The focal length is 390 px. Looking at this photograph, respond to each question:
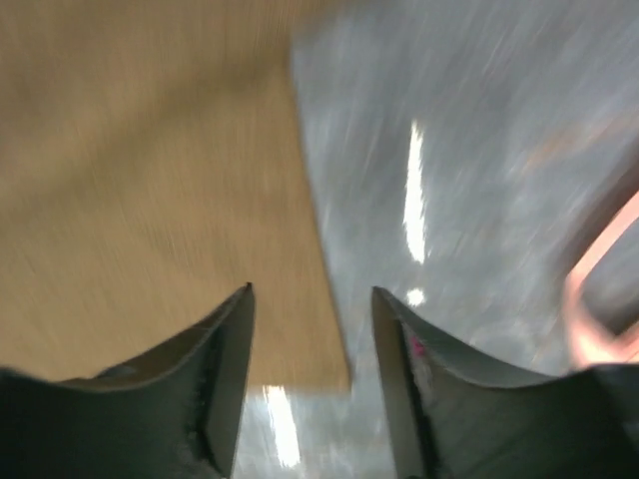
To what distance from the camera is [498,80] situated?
173 mm

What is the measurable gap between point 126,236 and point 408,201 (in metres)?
0.16

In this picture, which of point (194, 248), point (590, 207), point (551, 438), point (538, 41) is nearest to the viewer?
point (551, 438)

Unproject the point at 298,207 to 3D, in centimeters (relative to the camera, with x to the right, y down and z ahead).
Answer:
(-1.0, -1.8, 20.7)

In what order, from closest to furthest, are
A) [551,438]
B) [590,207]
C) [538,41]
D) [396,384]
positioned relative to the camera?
[551,438]
[396,384]
[538,41]
[590,207]

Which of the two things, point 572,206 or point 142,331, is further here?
point 142,331

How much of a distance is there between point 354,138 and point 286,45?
53 millimetres

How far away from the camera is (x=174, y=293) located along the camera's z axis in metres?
0.24

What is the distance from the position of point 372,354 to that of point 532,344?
0.302ft

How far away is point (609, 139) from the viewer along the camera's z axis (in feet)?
0.58

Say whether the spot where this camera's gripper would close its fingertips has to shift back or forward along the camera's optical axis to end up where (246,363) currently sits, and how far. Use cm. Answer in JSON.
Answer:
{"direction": "back", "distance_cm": 1.8}

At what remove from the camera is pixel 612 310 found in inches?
8.25

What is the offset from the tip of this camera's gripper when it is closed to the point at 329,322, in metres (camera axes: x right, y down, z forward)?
(0.009, 0.028, 0.084)

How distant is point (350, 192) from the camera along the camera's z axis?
0.659ft

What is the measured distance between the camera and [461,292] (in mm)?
216

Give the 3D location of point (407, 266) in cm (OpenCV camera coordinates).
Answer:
(4.9, 1.4, 21.3)

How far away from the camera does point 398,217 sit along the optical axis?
203 mm

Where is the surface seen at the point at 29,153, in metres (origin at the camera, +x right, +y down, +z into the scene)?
(-0.159, -0.048, 0.213)

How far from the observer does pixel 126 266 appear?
0.23m

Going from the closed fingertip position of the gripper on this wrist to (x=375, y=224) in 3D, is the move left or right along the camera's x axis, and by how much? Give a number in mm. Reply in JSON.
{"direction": "right", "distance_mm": 33}

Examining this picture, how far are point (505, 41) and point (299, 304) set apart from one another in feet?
0.55

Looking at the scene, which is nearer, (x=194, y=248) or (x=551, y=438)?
(x=551, y=438)

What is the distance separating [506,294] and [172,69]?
0.21 m

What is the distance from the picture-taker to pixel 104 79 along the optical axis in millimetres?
193

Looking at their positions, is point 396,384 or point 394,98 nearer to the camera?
point 396,384

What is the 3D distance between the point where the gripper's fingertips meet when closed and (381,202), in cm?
7.5

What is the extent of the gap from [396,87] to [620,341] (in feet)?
0.57
